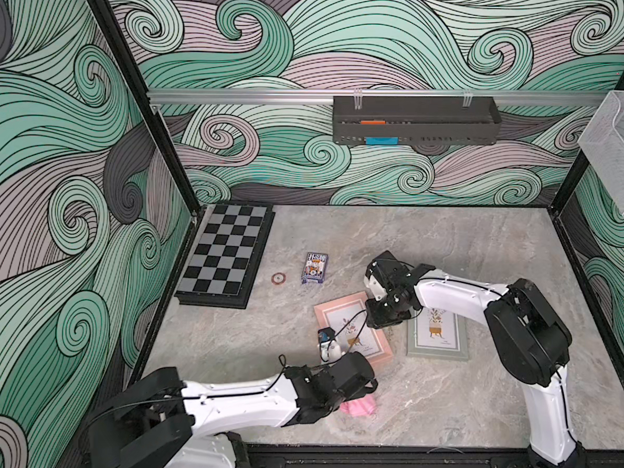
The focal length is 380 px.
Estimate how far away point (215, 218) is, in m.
1.17
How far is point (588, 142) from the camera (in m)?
0.99
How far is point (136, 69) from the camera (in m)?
0.92
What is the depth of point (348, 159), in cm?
115.0
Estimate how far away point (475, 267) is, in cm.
109.1
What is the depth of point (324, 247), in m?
1.14
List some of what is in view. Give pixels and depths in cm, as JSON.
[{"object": "playing card box", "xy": [314, 272], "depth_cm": 105.1}, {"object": "black grey chessboard", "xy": [220, 268], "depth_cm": 103.8}]
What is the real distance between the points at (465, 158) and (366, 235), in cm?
37.8
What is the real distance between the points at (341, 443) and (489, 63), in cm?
93.1
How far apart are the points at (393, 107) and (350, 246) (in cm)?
40.9
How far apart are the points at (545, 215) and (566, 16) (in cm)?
57.7
